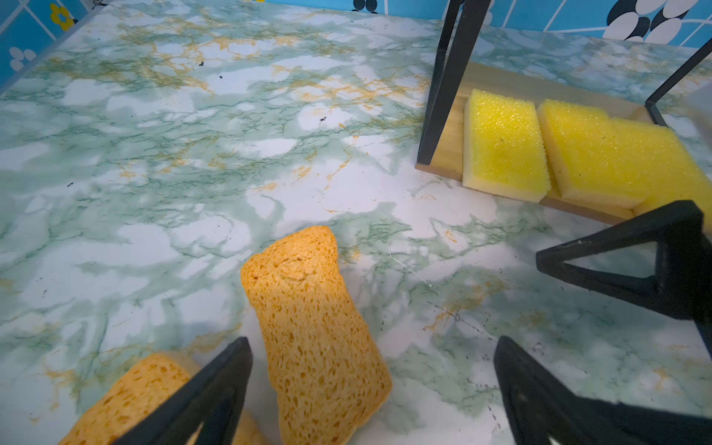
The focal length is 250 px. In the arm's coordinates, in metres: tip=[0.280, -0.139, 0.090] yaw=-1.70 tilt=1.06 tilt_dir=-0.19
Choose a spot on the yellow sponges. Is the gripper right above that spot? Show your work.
Yellow sponges: at (504, 142)
Spot straight below the gripper: (360, 362)
Gap right in the image ≈ 0.132 m
Gap up in the image ≈ 0.166 m
Image right, in the arm's axes = (cos(yaw), sin(yaw)) = (cos(-1.70), sin(-1.70)) = (-0.129, -0.992)
Image up, in the arm's axes = (-sin(yaw), cos(yaw)) = (0.992, -0.129)
Move = gap right · image right + gap up · image up = 0.132 · (-0.129, -0.992) + 0.166 · (0.992, -0.129) = (0.148, -0.152) m
Target = tip + move = (0.280, -0.139) + (0.148, -0.152) = (0.428, -0.291) m
Length of the move = √(0.148² + (-0.152)²) = 0.212 m
Lined up (within 0.02 m)? 0.212 ≥ 0.02, so no
